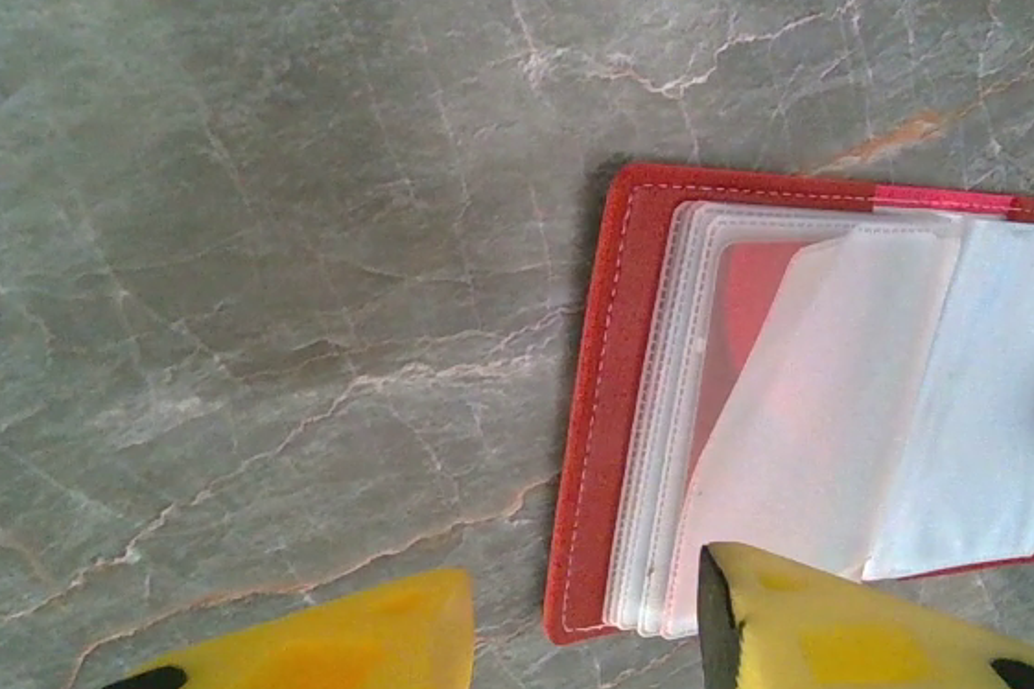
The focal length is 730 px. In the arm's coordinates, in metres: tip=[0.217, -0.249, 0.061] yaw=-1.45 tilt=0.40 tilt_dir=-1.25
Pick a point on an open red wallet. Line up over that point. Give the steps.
Open red wallet: pixel (603, 424)
Spot straight below the gripper: (482, 408)
Offset right in the picture ~ 0.022 m
Offset up in the picture ~ -0.006 m
Picture right, in the arm's axes = (cos(yaw), sin(yaw)) = (cos(-1.45), sin(-1.45)) = (0.121, -0.993)
Picture up, in the arm's axes = (-sin(yaw), cos(yaw)) = (0.993, 0.121)
Move = offset right * picture right + offset up * picture up = 0.022 * (0.121, -0.993) + (-0.006) * (0.993, 0.121) = (-0.003, -0.023) m
Goal = tip + move = (0.217, -0.249) + (-0.003, -0.023) = (0.214, -0.272) m
Distance to move = sqrt((-0.003)**2 + (-0.023)**2) = 0.023 m
Lined up to begin with (within 0.02 m)? 0.023 >= 0.02, so no
